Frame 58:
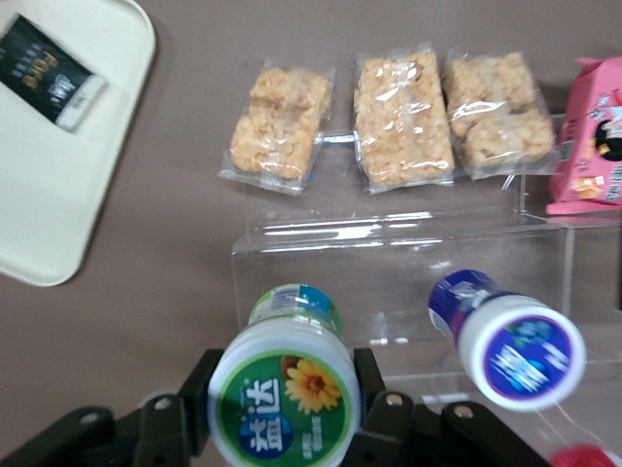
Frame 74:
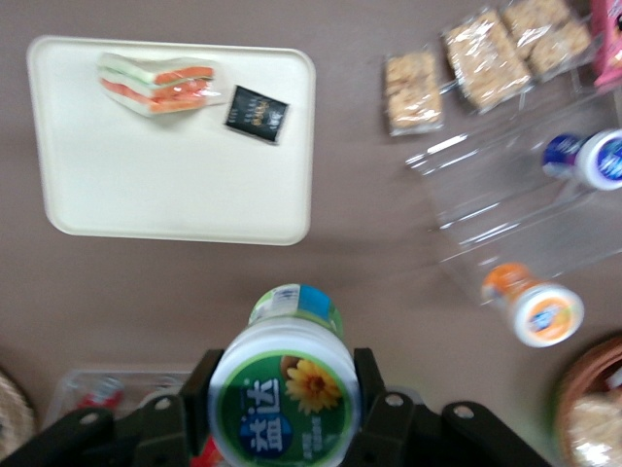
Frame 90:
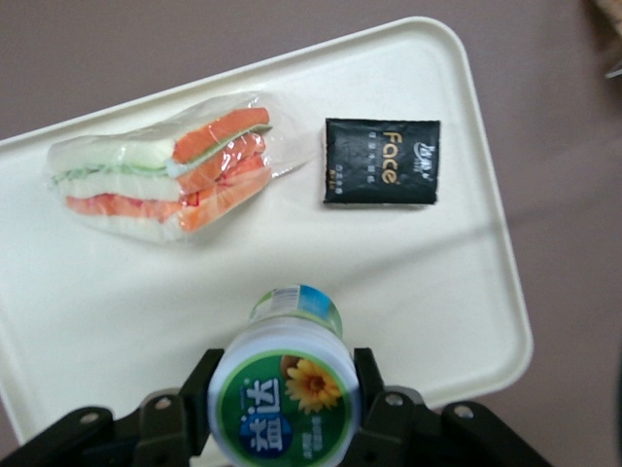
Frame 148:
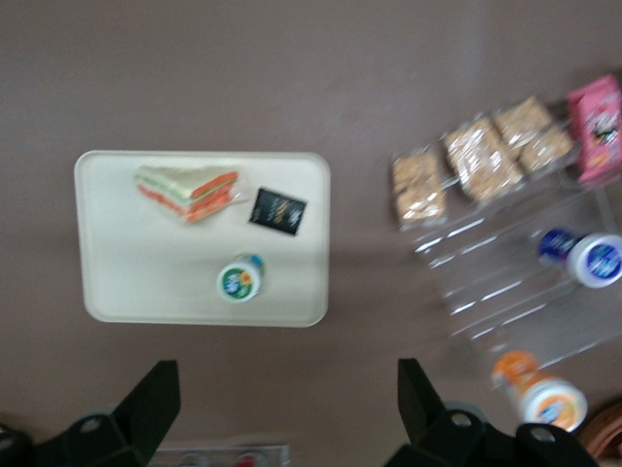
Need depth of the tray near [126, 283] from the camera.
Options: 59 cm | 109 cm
59 cm

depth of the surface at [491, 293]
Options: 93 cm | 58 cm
58 cm

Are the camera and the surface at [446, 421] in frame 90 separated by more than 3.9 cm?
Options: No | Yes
Yes

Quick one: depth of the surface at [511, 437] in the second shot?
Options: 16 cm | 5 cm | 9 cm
9 cm

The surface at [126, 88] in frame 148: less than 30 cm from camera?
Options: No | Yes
No

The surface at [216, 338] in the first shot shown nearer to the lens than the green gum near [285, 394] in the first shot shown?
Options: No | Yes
No

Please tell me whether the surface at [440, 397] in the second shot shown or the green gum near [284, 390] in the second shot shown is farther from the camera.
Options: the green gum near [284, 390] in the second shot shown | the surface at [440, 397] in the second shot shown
the surface at [440, 397] in the second shot shown

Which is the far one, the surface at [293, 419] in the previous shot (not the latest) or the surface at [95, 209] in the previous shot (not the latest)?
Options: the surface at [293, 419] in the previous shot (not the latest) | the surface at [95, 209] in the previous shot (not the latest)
the surface at [95, 209] in the previous shot (not the latest)

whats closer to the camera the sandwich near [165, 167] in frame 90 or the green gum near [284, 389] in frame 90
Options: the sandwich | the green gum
the green gum

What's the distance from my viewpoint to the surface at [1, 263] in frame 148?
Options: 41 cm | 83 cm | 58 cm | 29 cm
58 cm

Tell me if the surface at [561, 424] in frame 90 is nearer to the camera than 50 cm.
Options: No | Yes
Yes

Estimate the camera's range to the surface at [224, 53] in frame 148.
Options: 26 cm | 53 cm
53 cm

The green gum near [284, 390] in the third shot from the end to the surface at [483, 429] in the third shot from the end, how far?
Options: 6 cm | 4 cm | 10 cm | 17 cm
6 cm

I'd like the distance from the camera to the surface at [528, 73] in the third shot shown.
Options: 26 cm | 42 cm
26 cm

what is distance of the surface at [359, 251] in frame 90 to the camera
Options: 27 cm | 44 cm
27 cm

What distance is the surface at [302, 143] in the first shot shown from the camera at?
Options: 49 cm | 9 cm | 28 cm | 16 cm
28 cm

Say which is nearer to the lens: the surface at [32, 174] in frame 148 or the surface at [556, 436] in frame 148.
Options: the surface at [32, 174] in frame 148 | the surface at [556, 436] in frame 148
the surface at [556, 436] in frame 148

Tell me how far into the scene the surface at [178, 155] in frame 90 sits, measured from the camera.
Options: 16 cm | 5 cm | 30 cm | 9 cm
16 cm

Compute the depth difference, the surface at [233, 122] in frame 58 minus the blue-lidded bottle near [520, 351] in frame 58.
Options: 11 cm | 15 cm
15 cm

